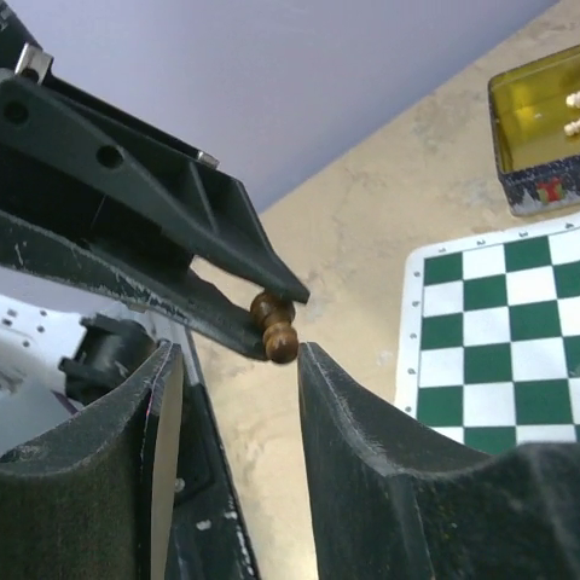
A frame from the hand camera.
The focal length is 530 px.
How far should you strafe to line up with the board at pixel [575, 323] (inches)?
To be in line with the board at pixel [575, 323], the fingertips should slide 10.2 in right.
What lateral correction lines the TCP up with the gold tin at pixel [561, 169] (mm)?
The TCP must translate sideways to align with the gold tin at pixel [561, 169], by 274 mm right.
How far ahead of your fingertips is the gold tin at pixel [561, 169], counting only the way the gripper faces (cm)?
Looking down the gripper's axis, the fingertips are behind the gold tin at pixel [561, 169] by 28.5 cm.
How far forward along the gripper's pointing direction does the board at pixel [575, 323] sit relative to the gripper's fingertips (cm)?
The forward offset of the board at pixel [575, 323] from the gripper's fingertips along the gripper's axis is 15.5 cm.
